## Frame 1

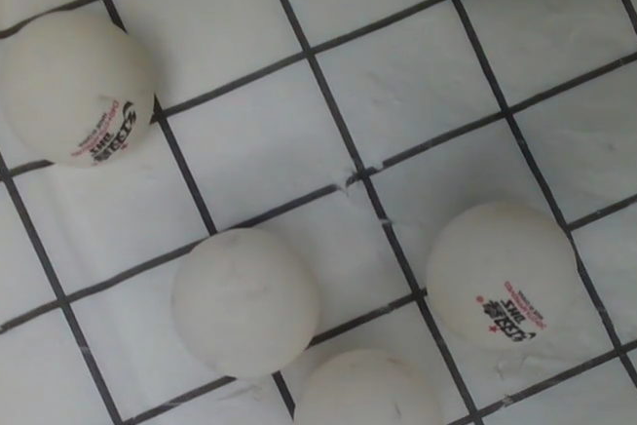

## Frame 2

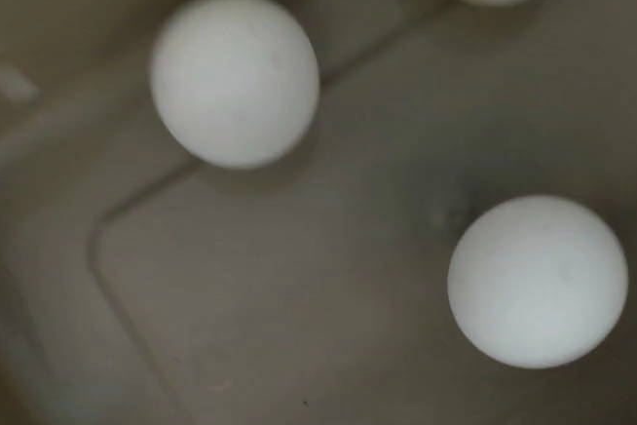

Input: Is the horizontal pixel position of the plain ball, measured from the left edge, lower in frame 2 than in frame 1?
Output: no
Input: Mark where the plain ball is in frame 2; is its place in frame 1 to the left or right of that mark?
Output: left
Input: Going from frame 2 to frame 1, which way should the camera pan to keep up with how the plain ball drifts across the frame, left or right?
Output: left
